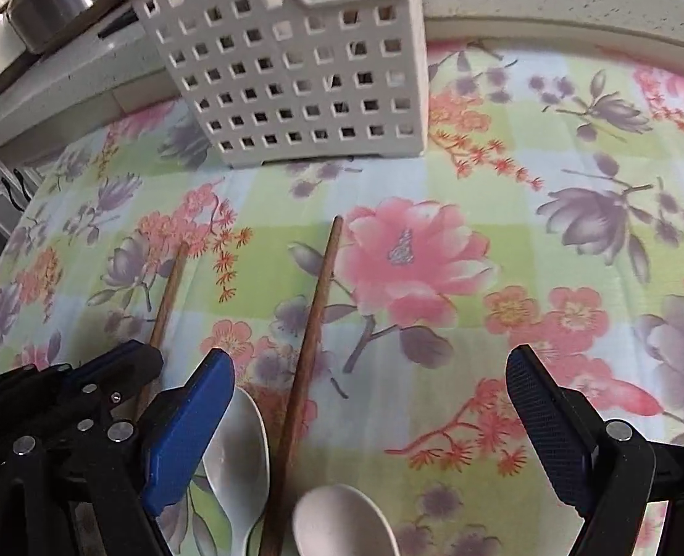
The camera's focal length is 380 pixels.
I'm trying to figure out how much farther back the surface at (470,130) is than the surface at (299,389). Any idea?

2.4 inches, approximately.

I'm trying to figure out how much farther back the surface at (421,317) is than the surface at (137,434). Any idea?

3.7 inches, approximately.

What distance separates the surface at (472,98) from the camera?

9.5 inches.

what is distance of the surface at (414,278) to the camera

Somewhere near 7.1 inches.

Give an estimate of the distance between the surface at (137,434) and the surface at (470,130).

The distance is about 9.4 inches.

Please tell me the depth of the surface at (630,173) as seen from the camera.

The surface at (630,173) sits about 7.0 inches away.

